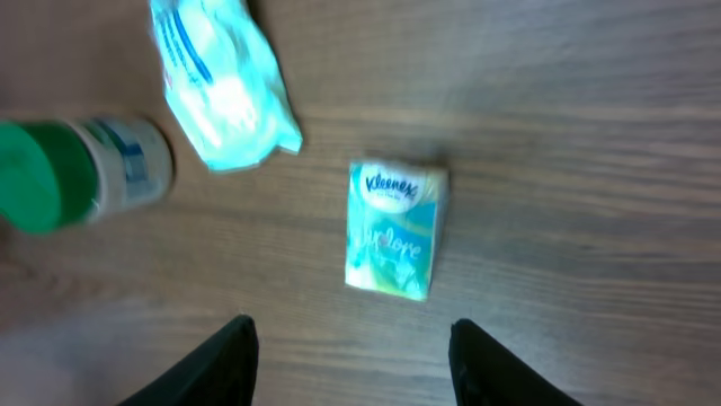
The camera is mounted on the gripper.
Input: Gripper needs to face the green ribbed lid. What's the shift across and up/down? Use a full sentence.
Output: Centering the claw on the green ribbed lid means moving it 17 cm left and 0 cm up.
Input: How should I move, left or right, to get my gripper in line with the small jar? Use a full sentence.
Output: To bring the tool in line with the small jar, nudge it left.
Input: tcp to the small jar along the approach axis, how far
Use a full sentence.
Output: Along the tool axis, the small jar sits beyond the tool tip by 13 cm.
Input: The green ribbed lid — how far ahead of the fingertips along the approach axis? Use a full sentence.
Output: Along the tool axis, the green ribbed lid sits beyond the tool tip by 11 cm.
